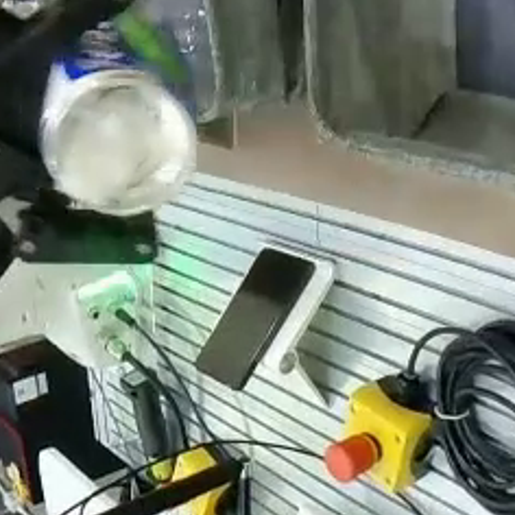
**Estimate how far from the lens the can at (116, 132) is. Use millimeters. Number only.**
251

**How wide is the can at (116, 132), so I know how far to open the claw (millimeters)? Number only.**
60

